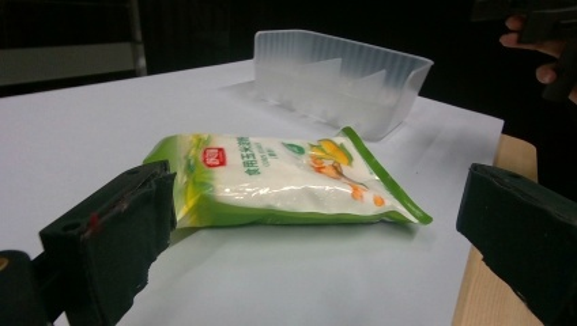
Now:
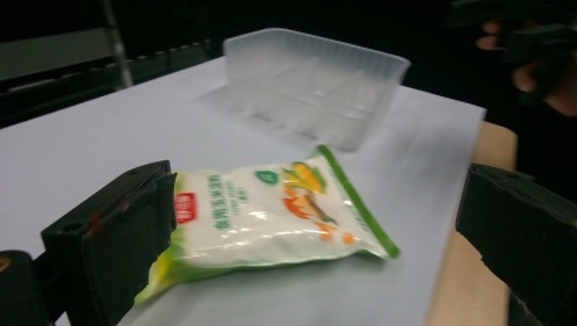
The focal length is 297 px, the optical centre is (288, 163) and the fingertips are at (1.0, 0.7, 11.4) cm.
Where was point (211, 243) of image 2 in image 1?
[241, 185]
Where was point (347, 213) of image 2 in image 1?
[376, 184]
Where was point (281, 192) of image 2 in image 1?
[308, 160]
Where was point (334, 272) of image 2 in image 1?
[363, 235]
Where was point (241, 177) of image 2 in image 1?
[269, 142]
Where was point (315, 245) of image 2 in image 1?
[345, 201]
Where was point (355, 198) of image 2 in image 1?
[383, 174]
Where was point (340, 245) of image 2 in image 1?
[371, 205]
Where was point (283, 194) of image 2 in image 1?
[310, 163]
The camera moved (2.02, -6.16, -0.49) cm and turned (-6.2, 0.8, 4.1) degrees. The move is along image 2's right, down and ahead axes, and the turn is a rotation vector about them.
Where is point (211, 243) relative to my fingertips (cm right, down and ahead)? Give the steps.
Match in image 1: (241, 185)
Lens distortion: small
Without the rotation = (241, 185) rotated by (6.2, -0.8, -4.1) degrees = (237, 156)
Disparity in y = 156 − 243 = -87 px
Pixels from centre = 156 − 163 = -7 px
Depth = (focal length × move down − pixels from centre × move ahead) / disparity = (297 × (-6.16) − (-7) × (-0.49)) / (-87) = (-1829.52 − 3.43) / (-87) = -1832.95 / (-87) = 21.1 cm
Right of the camera = (x − centre x) × depth / focal length = (211 − 288) × 21.1 / 297 = -5.5 cm
Down from the camera = (y − centre y) × depth / focal length = (243 − 163) × 21.1 / 297 = 5.7 cm
Offset = (right, down, depth) − fingertips = (-5.5, 5.7, 21.1) − (1.0, 0.7, 11.4) = (-6.5, 5.0, 9.7) cm
Between the fingers? no
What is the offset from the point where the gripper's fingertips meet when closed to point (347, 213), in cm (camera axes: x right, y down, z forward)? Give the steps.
Match in image 1: (376, 184)
Lens distortion: small
Without the rotation = (376, 184) rotated by (6.2, -0.8, -4.1) degrees = (372, 146)
Disparity in y = 146 − 213 = -67 px
Pixels from centre = 146 − 163 = -17 px
Depth = (focal length × move down − pixels from centre × move ahead) / disparity = (297 × (-6.16) − (-17) × (-0.49)) / (-67) = (-1829.52 − 8.33) / (-67) = -1837.85 / (-67) = 27.4 cm
Right of the camera = (x − centre x) × depth / focal length = (347 − 288) × 27.4 / 297 = 5.4 cm
Down from the camera = (y − centre y) × depth / focal length = (213 − 163) × 27.4 / 297 = 4.6 cm
Offset = (right, down, depth) − fingertips = (5.4, 4.6, 27.4) − (1.0, 0.7, 11.4) = (4.4, 3.9, 16.0) cm
Between the fingers? no
